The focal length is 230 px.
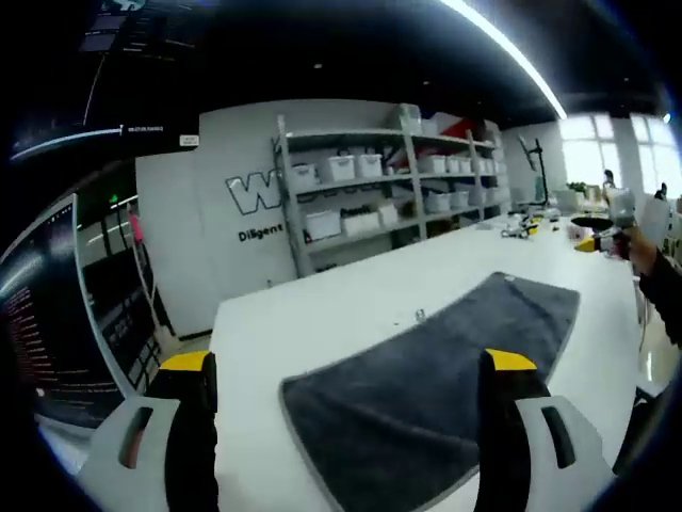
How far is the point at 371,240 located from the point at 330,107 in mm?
1953

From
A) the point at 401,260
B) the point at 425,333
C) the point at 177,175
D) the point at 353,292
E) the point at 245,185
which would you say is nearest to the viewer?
the point at 425,333

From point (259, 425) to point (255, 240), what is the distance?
2386 mm

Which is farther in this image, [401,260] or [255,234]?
[255,234]

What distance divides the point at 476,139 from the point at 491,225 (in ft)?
12.997

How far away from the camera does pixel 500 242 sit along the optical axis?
948 millimetres

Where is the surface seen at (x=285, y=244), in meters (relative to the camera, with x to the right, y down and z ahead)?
(-0.704, -0.125, 2.609)

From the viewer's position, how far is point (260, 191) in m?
2.402

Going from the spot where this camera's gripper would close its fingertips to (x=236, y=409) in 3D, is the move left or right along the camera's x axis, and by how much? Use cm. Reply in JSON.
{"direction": "left", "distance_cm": 19.2}

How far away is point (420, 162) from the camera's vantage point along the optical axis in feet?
9.507

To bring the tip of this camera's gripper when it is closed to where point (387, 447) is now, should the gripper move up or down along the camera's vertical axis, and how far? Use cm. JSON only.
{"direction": "down", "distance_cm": 19.1}

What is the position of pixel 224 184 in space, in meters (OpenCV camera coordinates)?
(-1.345, -0.796, 2.185)

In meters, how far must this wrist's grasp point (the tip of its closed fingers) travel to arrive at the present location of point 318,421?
0.245

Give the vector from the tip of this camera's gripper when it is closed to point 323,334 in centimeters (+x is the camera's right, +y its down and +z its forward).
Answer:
(-5.0, 14.3, 40.7)

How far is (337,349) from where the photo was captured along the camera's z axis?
461mm

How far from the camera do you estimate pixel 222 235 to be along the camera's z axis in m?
2.242

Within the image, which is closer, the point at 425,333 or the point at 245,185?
the point at 425,333

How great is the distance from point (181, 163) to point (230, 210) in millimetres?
819

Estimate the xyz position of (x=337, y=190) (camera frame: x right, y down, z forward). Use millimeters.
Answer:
(-96, -822, 2789)

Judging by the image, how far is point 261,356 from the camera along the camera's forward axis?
18.24 inches

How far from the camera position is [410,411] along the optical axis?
10.11 inches

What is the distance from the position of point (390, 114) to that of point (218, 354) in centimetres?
334.5

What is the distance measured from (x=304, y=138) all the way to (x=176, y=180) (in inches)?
57.02

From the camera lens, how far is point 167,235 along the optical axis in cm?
183.2

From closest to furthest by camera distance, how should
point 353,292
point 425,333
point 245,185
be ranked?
point 425,333 → point 353,292 → point 245,185

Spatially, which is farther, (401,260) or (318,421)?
(401,260)

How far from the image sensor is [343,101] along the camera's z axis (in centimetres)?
269.0
